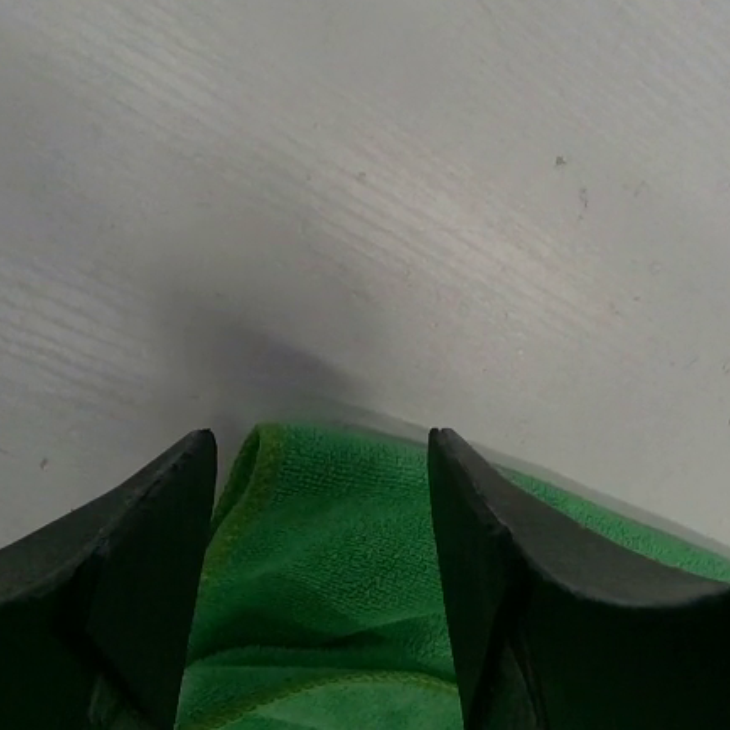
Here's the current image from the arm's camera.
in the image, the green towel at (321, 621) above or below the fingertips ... below
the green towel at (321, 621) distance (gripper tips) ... 7 cm
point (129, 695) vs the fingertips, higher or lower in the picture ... lower
